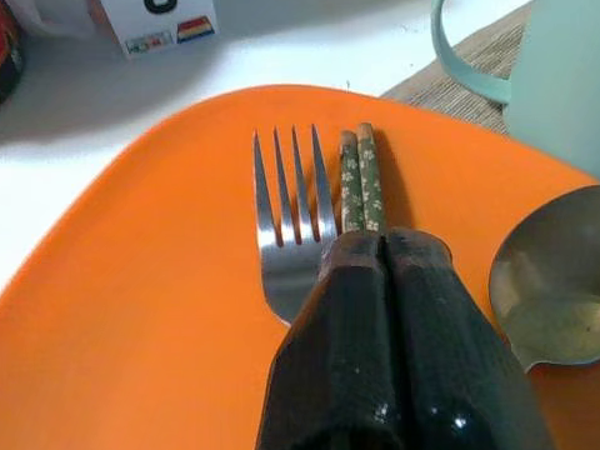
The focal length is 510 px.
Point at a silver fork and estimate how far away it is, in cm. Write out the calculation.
Pixel: (290, 259)
Edge pixels: (257, 229), (334, 220)
Size in the image = sqrt((334 - 257)^2 + (229 - 220)^2) = 78 px
Physical size: about 2.4 cm
Distance = focal length * physical size / size in the image = 510 * 2.4 / 78 = 15.7 cm
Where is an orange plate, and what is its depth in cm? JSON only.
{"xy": [108, 384], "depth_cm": 13.7}
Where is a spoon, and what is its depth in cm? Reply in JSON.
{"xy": [574, 269], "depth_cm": 14.8}
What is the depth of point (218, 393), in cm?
13.6
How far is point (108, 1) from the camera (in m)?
0.207
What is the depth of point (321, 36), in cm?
24.0
